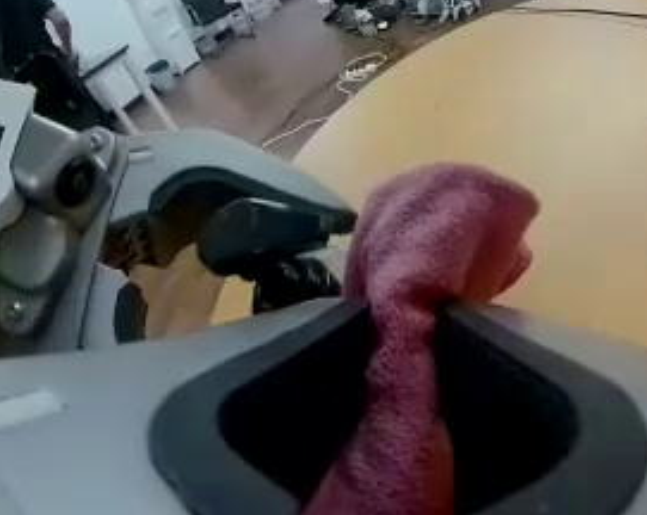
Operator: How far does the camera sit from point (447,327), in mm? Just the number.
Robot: 97
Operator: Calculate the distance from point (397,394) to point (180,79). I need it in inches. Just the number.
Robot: 160.2
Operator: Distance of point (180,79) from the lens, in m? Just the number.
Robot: 3.421
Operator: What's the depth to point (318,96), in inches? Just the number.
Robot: 81.8
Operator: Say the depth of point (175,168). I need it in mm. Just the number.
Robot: 147
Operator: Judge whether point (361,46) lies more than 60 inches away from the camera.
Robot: yes
